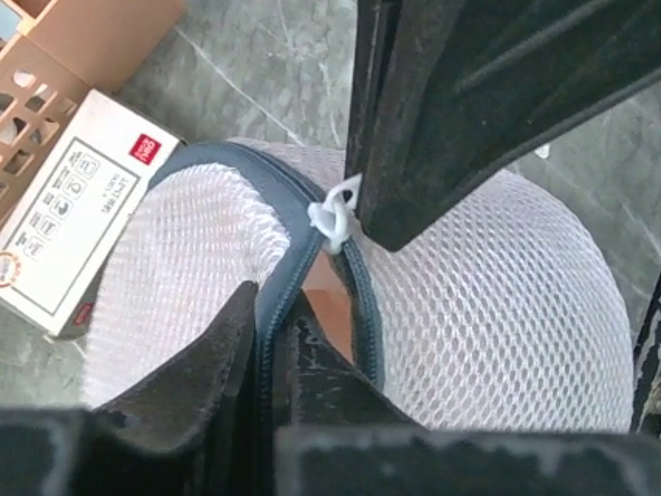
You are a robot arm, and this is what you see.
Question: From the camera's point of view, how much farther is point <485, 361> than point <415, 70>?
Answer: 7.1 cm

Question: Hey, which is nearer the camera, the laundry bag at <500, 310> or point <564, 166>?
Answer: the laundry bag at <500, 310>

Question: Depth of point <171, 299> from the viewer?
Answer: 18.8 cm

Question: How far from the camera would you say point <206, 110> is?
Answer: 35.3 cm

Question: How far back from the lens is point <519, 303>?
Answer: 18.3 cm

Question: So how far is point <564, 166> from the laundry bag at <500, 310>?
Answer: 18.0 cm

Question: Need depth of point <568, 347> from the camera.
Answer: 19.3 cm

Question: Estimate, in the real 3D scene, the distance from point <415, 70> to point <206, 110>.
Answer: 26.4 cm

